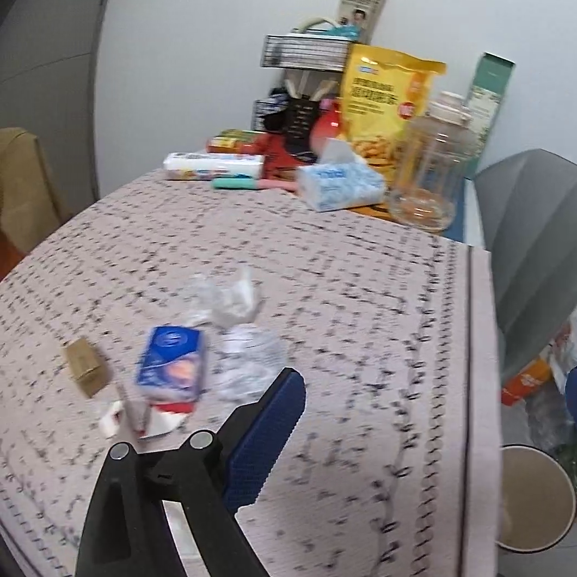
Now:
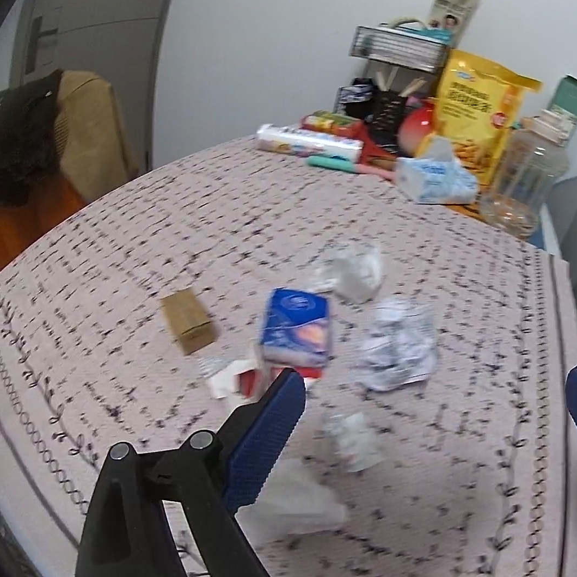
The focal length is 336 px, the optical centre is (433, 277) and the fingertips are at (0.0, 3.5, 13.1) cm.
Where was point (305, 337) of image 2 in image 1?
[174, 374]
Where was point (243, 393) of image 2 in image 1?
[122, 432]
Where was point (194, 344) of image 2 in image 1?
[91, 388]
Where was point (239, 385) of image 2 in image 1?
[118, 424]
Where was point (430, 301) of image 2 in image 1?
[312, 320]
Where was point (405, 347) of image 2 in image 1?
[250, 379]
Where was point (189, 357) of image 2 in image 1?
[90, 400]
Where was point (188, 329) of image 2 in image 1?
[82, 374]
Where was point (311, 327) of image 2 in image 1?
[182, 363]
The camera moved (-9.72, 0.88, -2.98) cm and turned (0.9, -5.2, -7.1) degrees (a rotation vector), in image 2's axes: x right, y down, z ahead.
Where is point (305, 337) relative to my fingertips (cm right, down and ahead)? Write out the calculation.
Same point in image 1: (174, 374)
Lens distortion: too large to triangulate
Depth by eye: about 25.1 cm
Right of the camera: about -10.2 cm
Down from the camera: about 4.8 cm
From the fingertips = (right, down, depth) - fingertips = (-10.2, 4.8, 25.1) - (0.0, 3.5, 13.1) = (-10.2, 1.3, 12.0) cm
Would the fingertips close on that exact spot? no
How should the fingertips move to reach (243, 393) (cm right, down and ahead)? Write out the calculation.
Same point in image 1: (122, 432)
Lens distortion: too large to triangulate
Depth by eye: about 19.7 cm
Right of the camera: about -13.3 cm
Down from the camera: about 8.1 cm
From the fingertips = (right, down, depth) - fingertips = (-13.3, 8.1, 19.7) - (0.0, 3.5, 13.1) = (-13.3, 4.6, 6.6) cm
Would the fingertips close on that exact spot? no
